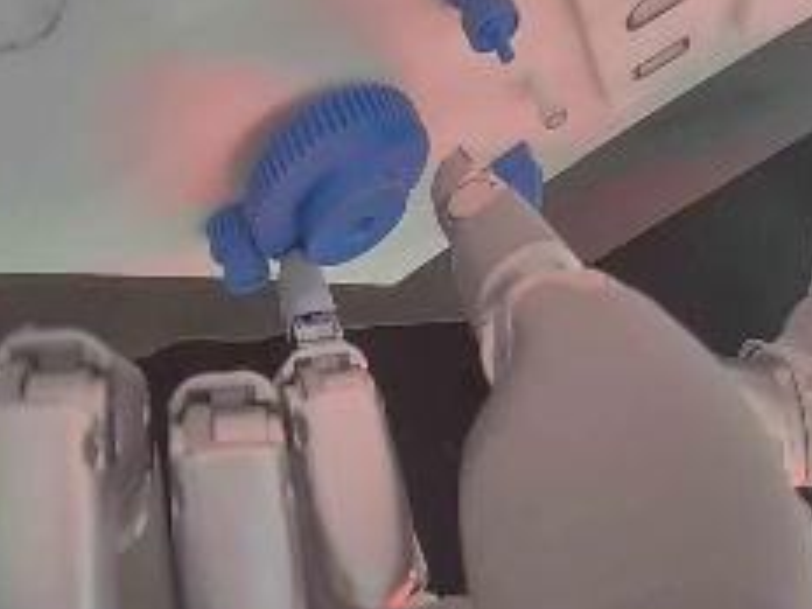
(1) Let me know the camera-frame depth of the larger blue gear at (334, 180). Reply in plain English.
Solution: Measured from the camera, the larger blue gear at (334, 180) is 13.2 centimetres away.
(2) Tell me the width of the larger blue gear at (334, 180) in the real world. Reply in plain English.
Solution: The true width of the larger blue gear at (334, 180) is 4.5 centimetres.
